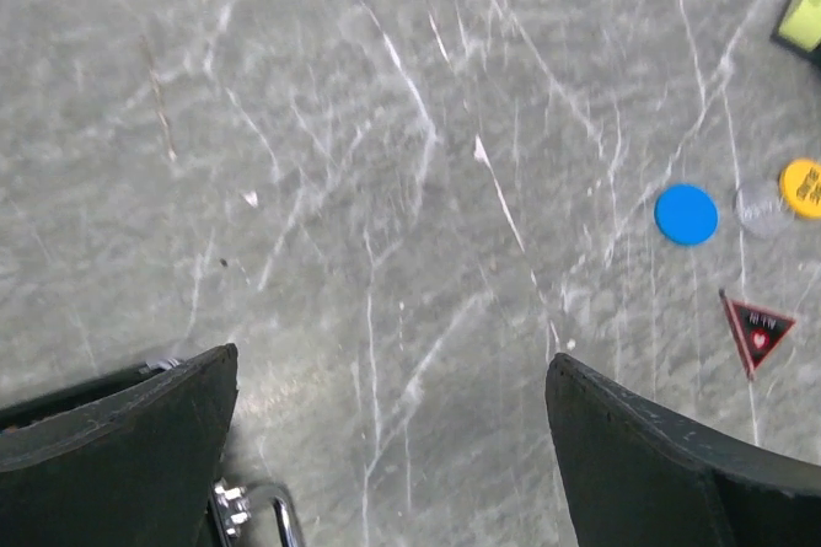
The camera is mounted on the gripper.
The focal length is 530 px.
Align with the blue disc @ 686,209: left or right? right
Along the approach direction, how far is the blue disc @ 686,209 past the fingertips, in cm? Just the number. 24
